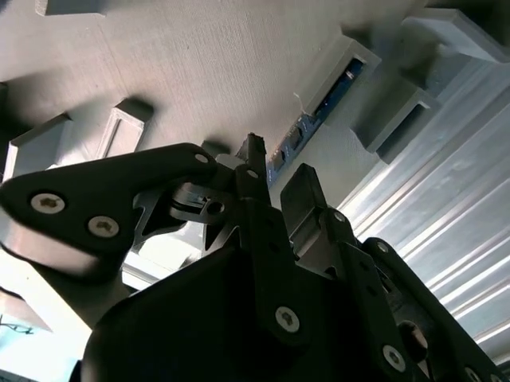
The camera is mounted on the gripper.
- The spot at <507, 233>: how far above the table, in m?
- 0.000 m
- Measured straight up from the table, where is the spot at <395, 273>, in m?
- 0.085 m
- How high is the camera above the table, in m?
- 0.163 m
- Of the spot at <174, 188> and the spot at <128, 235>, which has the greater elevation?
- the spot at <128, 235>
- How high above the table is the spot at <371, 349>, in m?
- 0.124 m
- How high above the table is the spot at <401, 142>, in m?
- 0.026 m
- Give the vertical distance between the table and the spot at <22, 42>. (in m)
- 0.000 m
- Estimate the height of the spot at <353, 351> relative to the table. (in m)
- 0.121 m
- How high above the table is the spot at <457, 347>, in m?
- 0.113 m
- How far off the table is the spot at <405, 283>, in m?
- 0.089 m
